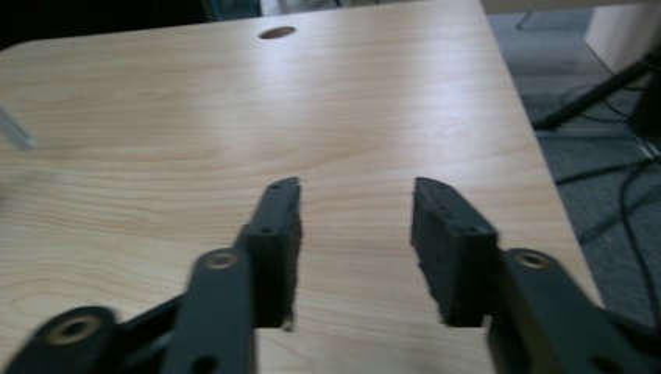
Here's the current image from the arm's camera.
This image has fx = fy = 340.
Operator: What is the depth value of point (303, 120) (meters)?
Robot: Roughly 0.256 m.
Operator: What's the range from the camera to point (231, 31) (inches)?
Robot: Roughly 19.0 in.
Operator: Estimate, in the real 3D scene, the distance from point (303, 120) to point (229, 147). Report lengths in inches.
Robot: Roughly 2.3 in.
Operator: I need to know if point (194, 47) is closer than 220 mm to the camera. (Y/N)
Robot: N.
